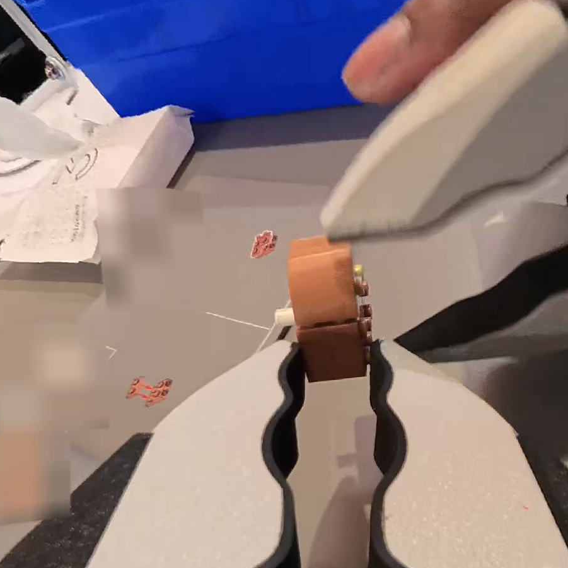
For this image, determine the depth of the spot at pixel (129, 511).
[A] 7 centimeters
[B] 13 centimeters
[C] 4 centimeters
[A]
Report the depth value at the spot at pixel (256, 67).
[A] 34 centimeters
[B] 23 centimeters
[A]
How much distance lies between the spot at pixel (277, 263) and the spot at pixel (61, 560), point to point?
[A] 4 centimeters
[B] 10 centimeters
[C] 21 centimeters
[C]
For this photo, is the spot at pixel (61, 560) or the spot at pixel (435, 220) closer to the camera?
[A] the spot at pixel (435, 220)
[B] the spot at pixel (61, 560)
[B]
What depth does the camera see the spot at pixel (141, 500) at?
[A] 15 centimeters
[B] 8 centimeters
[B]
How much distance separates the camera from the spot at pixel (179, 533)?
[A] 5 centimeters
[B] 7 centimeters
[B]
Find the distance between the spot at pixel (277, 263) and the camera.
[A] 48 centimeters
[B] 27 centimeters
[B]
